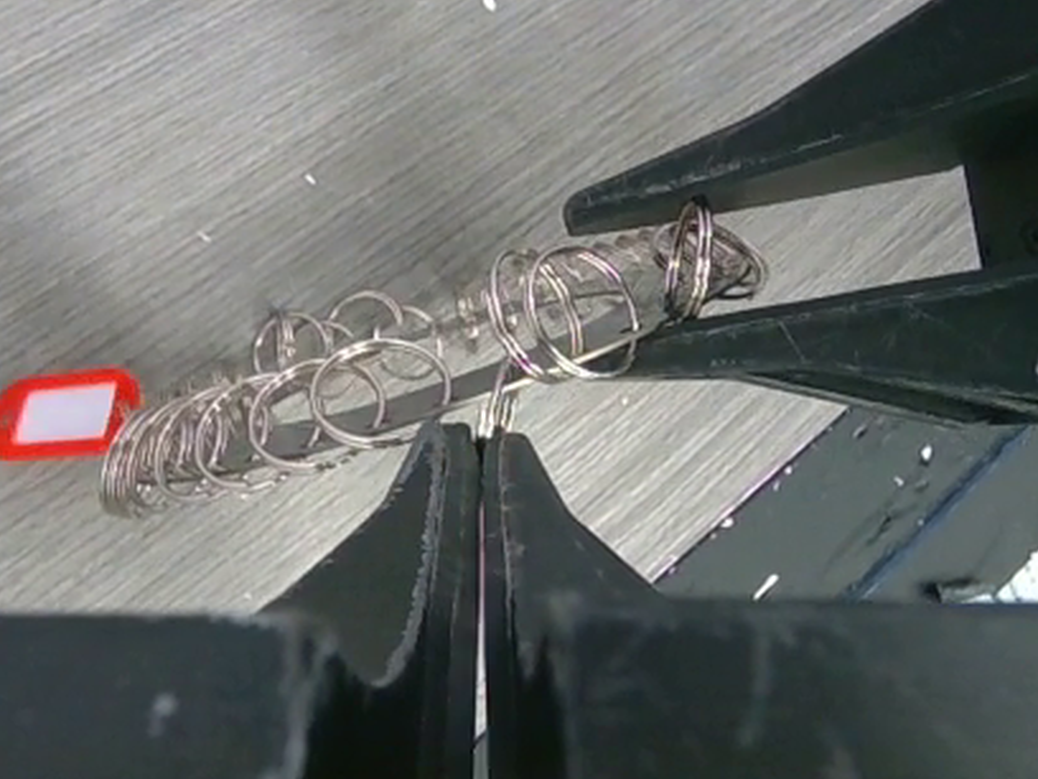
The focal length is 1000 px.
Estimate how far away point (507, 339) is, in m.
0.159
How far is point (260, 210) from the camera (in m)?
0.281
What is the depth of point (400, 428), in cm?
16.5
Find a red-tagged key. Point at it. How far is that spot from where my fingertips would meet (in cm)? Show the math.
Where the fingertips would meet: pixel (475, 446), depth: about 14.9 cm
Red-tagged key: pixel (64, 413), depth: about 24.3 cm
Ahead = object depth - fingertip depth = 24.3 - 14.9 = 9.4 cm
Right of the fingertips: about -10.3 cm
Down from the fingertips: about 0.4 cm
Total distance = sqrt(ahead^2 + right^2 + down^2) = sqrt(9.4^2 + (-10.3)^2 + 0.4^2) = 14.0 cm
